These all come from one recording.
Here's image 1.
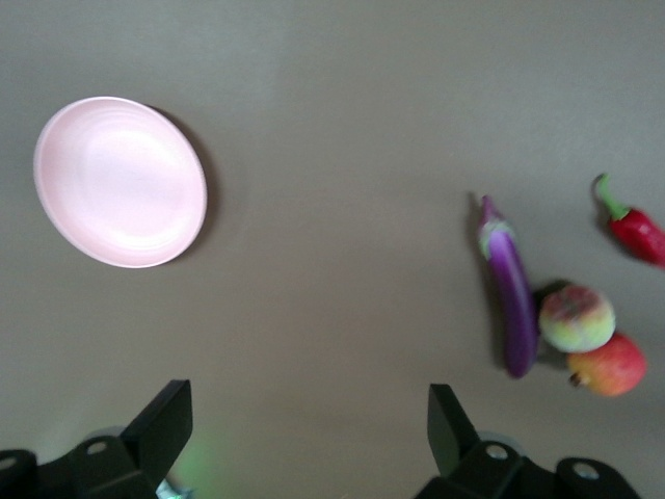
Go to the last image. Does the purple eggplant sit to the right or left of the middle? Right.
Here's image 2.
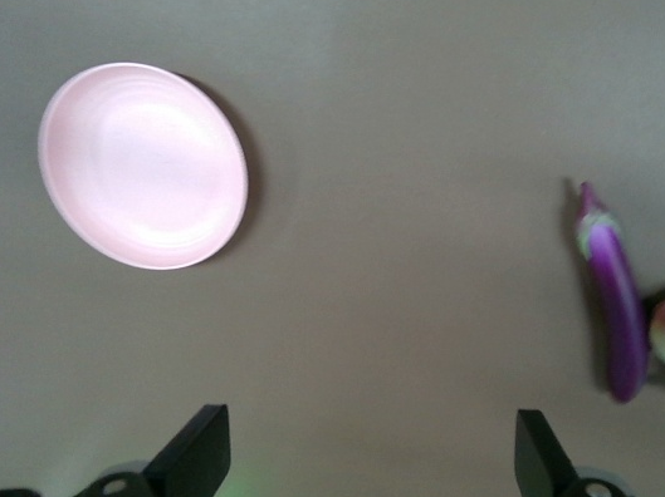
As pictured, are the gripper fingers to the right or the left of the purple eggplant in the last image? Left.
